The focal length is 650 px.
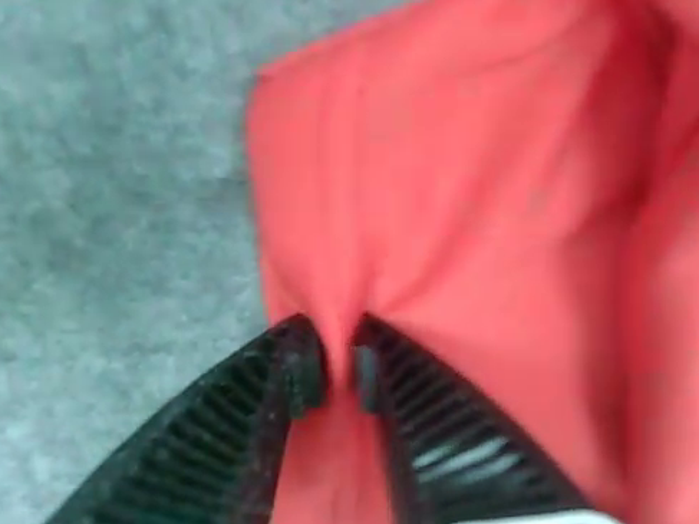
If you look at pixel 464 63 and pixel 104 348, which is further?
pixel 104 348

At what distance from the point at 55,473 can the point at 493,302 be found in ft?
0.334

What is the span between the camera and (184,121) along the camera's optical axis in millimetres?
100

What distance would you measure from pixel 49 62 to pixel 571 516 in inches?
3.73

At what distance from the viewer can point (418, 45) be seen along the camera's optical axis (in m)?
0.090

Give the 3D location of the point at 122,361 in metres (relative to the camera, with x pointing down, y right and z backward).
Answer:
(0.019, -0.043, -0.125)

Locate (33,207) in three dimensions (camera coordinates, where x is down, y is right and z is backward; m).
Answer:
(-0.009, -0.052, -0.109)

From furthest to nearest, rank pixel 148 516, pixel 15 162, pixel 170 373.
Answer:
pixel 170 373 → pixel 15 162 → pixel 148 516

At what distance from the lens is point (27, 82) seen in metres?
0.098

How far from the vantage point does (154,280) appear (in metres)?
0.115

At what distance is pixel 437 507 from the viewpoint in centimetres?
8.3

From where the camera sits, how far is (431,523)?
0.081 m

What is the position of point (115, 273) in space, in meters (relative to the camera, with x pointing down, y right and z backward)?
(0.002, -0.041, -0.115)

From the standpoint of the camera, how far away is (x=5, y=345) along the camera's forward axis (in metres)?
0.126

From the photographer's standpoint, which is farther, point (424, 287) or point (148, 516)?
point (424, 287)

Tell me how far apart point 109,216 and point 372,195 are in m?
0.044

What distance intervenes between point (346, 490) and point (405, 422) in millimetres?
47

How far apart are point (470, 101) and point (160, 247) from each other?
0.057 meters

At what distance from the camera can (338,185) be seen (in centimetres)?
10.1

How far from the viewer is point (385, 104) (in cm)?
9.5

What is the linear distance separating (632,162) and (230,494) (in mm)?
76

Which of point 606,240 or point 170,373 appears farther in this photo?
point 170,373

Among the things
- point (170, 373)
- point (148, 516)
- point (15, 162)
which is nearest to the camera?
point (148, 516)
